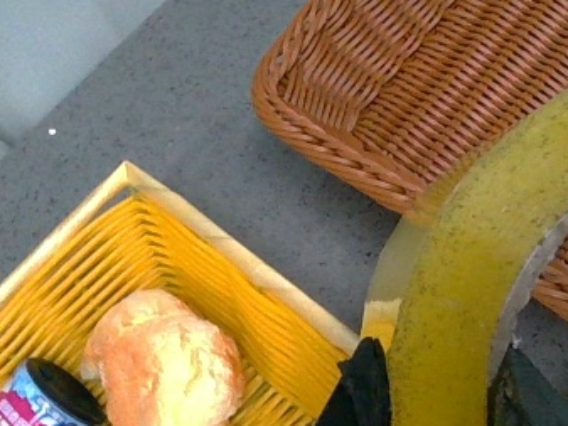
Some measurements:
> Let me know the depth of the spot at pixel [292, 132]. Give it in centimeters. Round it.
31 cm
> Let me know the depth of the spot at pixel [466, 209]. Give it in centimeters. Round it.
9 cm
> Let me know the depth of the spot at pixel [546, 223]. Give it in centimeters. Round it.
9 cm
> Let me know the depth of the spot at pixel [277, 411]. Give it in centimeters. Round it.
32 cm
> Let me know the depth of the spot at pixel [489, 196]. Give it in centimeters. Round it.
9 cm
> Let me know the depth of the spot at pixel [354, 312]. Give it in centimeters. Round it.
33 cm
